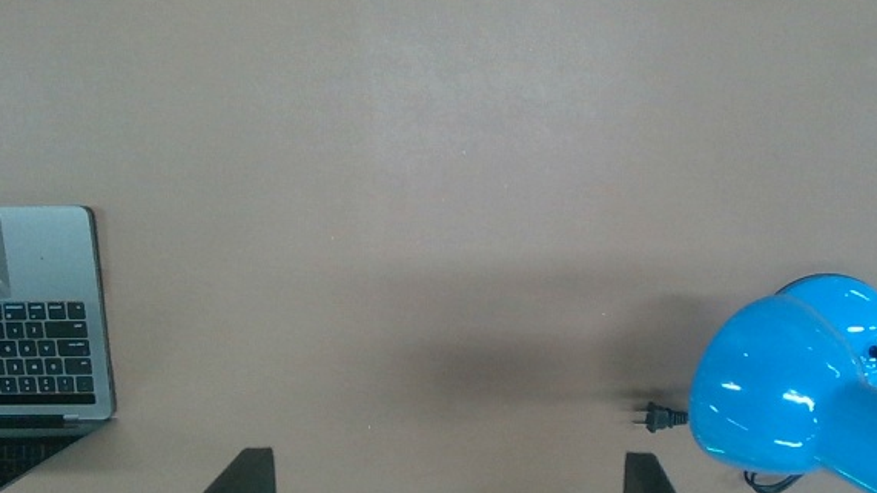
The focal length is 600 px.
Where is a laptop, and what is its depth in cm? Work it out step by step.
Pixel: (56, 370)
Edges: (57, 206), (57, 450)
Size in the image = 450 - 206 = 244 px
Actual size ≈ 22.4 cm
Depth = focal length × actual size / size in the image = 600 × 22.4 / 244 = 55.1 cm
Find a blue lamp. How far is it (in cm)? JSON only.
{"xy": [787, 397], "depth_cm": 33.5}
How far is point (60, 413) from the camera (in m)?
0.580
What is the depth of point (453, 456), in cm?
59.2
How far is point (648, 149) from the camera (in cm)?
54.9
